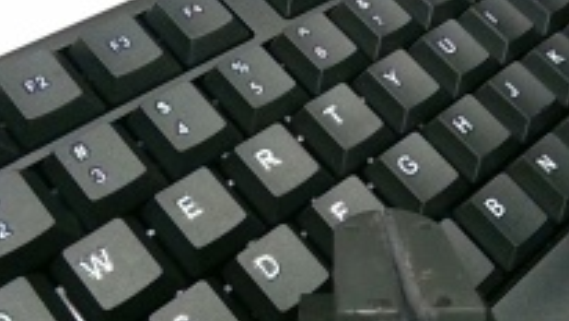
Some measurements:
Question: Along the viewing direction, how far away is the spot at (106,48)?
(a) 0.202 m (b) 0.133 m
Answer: b

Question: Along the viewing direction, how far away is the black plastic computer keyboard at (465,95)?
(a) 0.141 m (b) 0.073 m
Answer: a

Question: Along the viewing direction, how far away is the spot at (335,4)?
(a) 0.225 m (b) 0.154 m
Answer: b

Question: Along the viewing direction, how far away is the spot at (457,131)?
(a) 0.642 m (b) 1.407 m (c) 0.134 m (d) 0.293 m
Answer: c

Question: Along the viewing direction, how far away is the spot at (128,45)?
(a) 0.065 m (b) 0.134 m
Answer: b

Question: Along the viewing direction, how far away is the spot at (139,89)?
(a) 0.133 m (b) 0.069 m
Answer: a

